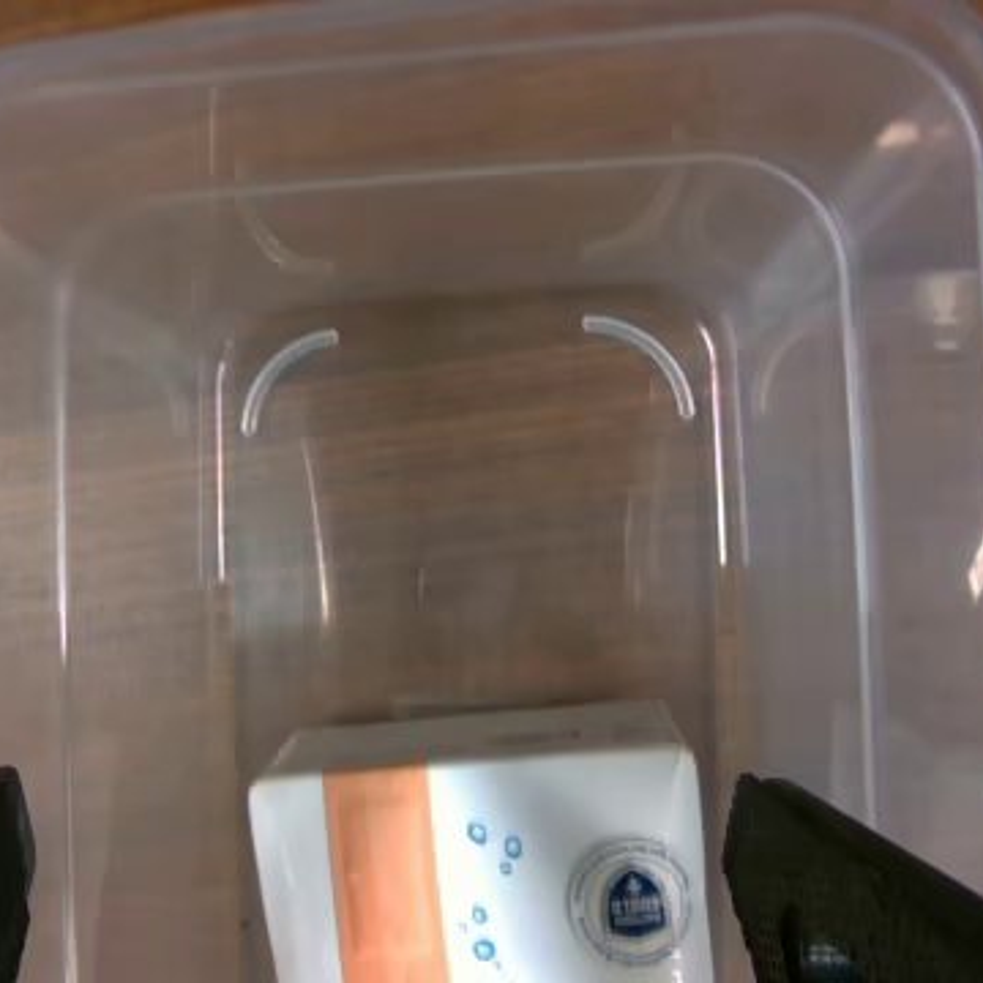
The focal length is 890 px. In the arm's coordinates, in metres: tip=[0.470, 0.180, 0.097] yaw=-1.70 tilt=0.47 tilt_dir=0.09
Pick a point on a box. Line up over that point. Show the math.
Box: at (479, 842)
Where the gripper would land: (454, 657)
Gap right in the picture ≈ 0.007 m
Gap up in the picture ≈ -0.023 m
Picture right, in the arm's axes = (cos(yaw), sin(yaw)) = (cos(-1.70), sin(-1.70)) = (-0.129, -0.992)
Picture up, in the arm's axes = (-sin(yaw), cos(yaw)) = (0.992, -0.129)
Move = gap right * picture right + gap up * picture up = 0.007 * (-0.129, -0.992) + (-0.023) * (0.992, -0.129) = (-0.024, -0.004) m
Goal = tip + move = (0.470, 0.180) + (-0.024, -0.004) = (0.446, 0.176) m
Length of the move = sqrt((-0.024)^2 + (-0.004)^2) = 0.024 m
Already lined up (within 0.02 m)? 0.024 >= 0.02, so no
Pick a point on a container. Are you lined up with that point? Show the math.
Container: at (468, 323)
Where the gripper would land: (454, 657)
Gap right in the picture ≈ 0.003 m
Gap up in the picture ≈ 0.076 m
Picture right, in the arm's axes = (cos(yaw), sin(yaw)) = (cos(-1.70), sin(-1.70)) = (-0.129, -0.992)
Picture up, in the arm's axes = (-sin(yaw), cos(yaw)) = (0.992, -0.129)
Move = gap right * picture right + gap up * picture up = 0.003 * (-0.129, -0.992) + 0.076 * (0.992, -0.129) = (0.075, -0.013) m
Goal = tip + move = (0.470, 0.180) + (0.075, -0.013) = (0.545, 0.167) m
Length of the move = sqrt(0.075^2 + (-0.013)^2) = 0.076 m
Lined up (within 0.02 m)? 0.076 >= 0.02, so no
